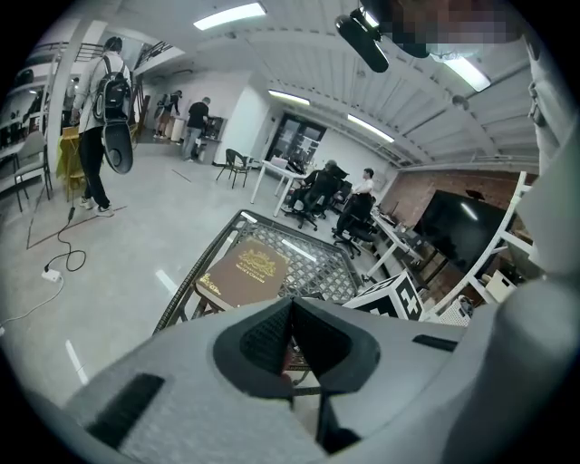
Is the camera closer to the surface at (x=294, y=222) than to the book at (x=245, y=272)? True or false? false
Where along the depth axis is the surface at (x=401, y=145), counting from the camera? Roughly is fine. Spell it out. eight feet
Determine whether the surface at (x=208, y=206) or the surface at (x=287, y=165) is closer to the camera. the surface at (x=208, y=206)
Taking the surface at (x=366, y=269) as the reference, how far behind it is the surface at (x=279, y=116) in depth? Roughly is fine. Spell it out. seven feet
Is the surface at (x=377, y=246) more distant from the camera than 4.7 feet? True or false? true
Kindly provide the distance between the book at (x=245, y=272) and the surface at (x=208, y=206). Roughly is fine. Spell it out. six feet
